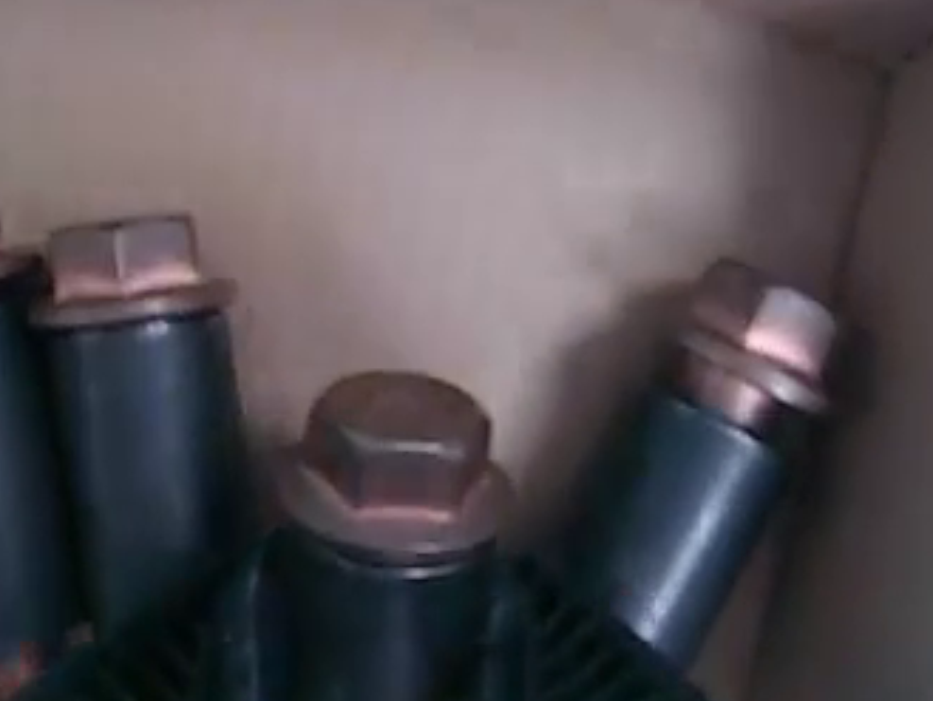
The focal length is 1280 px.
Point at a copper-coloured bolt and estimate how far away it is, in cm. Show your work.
Location: (392, 475)
Edge pixels: (304, 435), (507, 497)
Size in pixels = √((507 - 304)² + (497 - 435)²) = 212 px
True size ≈ 1.9 cm
Depth = focal length · true size / size in pixels = 1280 · 1.9 / 212 = 11.5 cm
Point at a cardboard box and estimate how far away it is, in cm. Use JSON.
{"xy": [500, 7], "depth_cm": 13.5}
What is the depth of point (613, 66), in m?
0.135
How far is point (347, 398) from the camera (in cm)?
11.4
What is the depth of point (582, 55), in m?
0.135
